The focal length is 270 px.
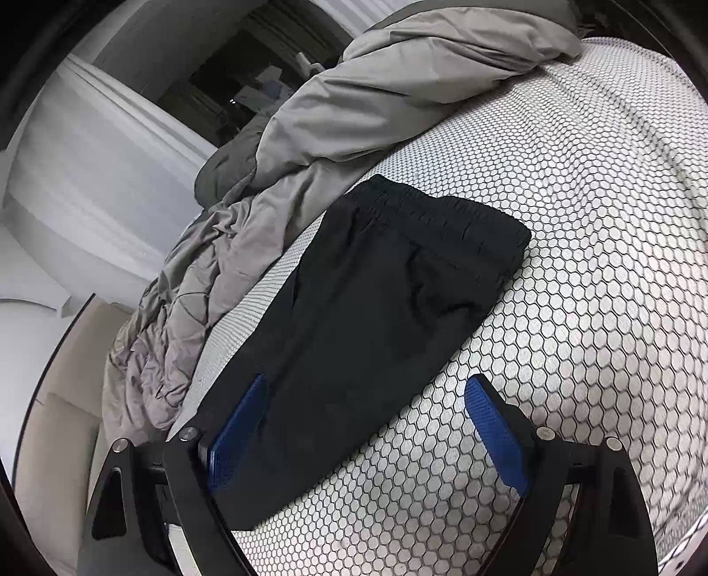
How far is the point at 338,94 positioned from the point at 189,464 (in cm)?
46.4

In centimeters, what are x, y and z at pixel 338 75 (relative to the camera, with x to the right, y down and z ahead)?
(-4.0, -35.7, 32.3)

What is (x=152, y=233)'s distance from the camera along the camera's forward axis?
152.9 centimetres

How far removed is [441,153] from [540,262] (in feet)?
0.746

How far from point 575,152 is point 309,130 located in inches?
15.87

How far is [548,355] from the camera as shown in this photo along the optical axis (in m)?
0.124

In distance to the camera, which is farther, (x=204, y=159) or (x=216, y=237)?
(x=204, y=159)

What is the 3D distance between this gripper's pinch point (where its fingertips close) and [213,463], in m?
0.083

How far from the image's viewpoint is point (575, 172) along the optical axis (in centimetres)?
15.4

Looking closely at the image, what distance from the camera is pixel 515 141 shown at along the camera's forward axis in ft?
0.719

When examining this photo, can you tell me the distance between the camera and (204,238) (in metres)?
0.623

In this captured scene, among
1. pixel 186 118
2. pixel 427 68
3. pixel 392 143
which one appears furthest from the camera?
pixel 186 118

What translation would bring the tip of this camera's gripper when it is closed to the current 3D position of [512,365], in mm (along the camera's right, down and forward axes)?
(83, 0, 8)

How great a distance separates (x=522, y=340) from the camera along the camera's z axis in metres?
0.140

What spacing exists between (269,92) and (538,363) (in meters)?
3.910

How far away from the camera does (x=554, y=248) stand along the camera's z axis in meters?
0.149

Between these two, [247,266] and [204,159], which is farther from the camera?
[204,159]

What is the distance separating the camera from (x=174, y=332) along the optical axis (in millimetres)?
664

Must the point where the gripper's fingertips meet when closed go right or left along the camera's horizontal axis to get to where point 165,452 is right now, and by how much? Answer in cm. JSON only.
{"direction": "left", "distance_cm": 5.9}

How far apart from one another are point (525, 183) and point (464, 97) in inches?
9.07

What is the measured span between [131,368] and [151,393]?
7.94 inches

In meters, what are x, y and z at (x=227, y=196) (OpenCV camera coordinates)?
(-0.329, -0.255, 0.571)

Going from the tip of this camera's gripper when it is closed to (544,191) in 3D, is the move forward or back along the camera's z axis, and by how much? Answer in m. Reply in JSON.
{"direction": "forward", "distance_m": 0.043}

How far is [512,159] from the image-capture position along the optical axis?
212mm

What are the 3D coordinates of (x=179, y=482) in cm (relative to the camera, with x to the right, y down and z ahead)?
(-4.7, 4.6, 4.7)

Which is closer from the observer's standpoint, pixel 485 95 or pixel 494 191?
pixel 494 191

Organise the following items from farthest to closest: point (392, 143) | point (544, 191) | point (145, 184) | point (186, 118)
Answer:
point (186, 118) → point (145, 184) → point (392, 143) → point (544, 191)
